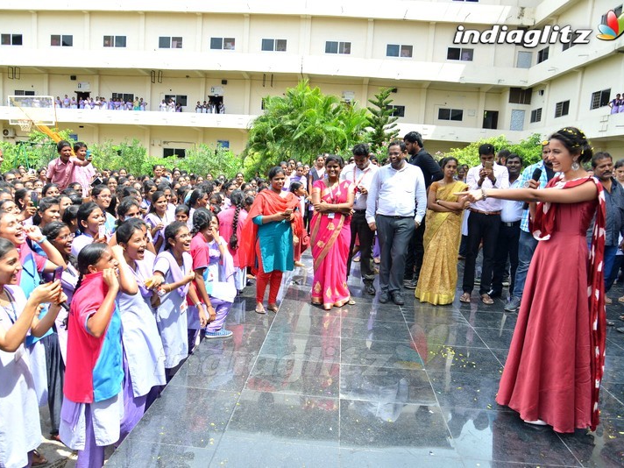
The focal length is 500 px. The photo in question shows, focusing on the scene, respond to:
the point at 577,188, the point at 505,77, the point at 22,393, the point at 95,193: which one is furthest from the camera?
the point at 505,77

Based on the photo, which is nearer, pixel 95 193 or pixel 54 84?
pixel 95 193

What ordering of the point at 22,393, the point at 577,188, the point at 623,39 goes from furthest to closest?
the point at 623,39
the point at 577,188
the point at 22,393

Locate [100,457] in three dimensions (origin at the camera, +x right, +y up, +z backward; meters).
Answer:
(-1.18, -1.24, -2.75)

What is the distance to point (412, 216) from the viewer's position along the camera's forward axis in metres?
5.60

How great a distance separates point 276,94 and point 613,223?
24693 mm

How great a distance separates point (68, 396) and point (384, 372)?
2.20 meters

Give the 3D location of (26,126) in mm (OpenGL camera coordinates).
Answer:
(-13575, 5110, -23359)

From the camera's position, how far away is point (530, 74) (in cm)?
2670

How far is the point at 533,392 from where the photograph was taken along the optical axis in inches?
124

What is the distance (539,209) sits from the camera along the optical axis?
3.33m

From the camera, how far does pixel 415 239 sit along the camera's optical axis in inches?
258

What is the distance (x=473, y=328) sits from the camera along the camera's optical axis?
4969mm

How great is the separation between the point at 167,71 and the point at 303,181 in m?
22.6

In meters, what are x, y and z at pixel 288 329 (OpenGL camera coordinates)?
(-0.22, -0.90, -4.68)

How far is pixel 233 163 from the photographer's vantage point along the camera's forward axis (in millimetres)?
20619

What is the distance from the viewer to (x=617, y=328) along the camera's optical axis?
5.24 meters

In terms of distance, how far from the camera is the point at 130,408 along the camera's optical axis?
3.06m

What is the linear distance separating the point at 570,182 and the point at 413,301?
293cm

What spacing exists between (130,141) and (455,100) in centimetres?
1928

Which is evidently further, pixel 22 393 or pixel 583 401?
pixel 583 401

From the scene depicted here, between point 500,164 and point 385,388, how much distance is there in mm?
3773

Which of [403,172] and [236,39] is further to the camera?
[236,39]
